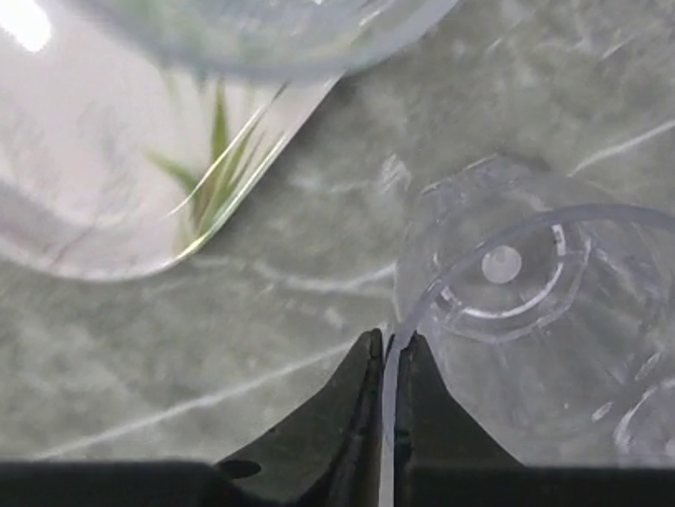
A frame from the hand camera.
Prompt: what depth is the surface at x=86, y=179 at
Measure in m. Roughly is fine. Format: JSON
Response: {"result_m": 0.21}

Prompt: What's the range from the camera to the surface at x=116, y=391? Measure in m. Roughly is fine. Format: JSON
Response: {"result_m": 0.24}

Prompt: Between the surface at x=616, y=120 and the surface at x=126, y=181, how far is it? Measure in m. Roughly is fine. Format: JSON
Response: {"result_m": 0.16}

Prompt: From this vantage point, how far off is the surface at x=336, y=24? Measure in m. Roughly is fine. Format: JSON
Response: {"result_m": 0.19}

